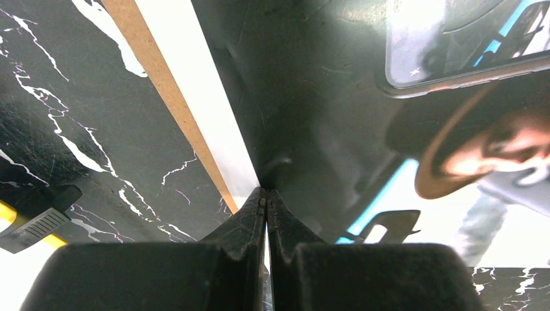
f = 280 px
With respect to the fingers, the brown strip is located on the left.
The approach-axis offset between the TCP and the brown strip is 1.1 centimetres.
